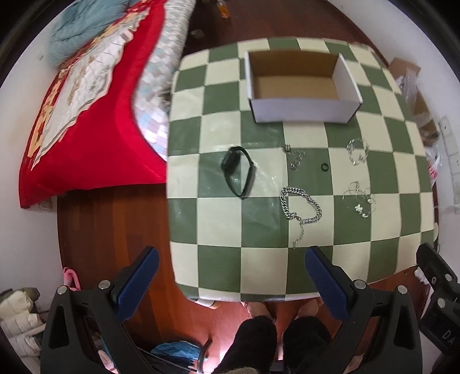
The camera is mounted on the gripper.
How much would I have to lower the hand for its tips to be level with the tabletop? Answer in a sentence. The drop is 15 cm.
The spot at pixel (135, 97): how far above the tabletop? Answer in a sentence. It's 3 cm up.
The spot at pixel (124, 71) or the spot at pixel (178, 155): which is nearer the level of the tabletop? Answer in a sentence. It's the spot at pixel (178, 155).
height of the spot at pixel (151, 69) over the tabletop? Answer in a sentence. Its height is 2 cm.
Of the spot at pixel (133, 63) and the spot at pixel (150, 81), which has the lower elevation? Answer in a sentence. The spot at pixel (150, 81) is lower.
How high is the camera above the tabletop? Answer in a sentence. It's 28 cm up.
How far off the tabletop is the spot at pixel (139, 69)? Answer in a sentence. It's 4 cm up.
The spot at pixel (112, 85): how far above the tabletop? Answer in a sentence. It's 6 cm up.
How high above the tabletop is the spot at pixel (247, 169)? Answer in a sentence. Its height is 0 cm.
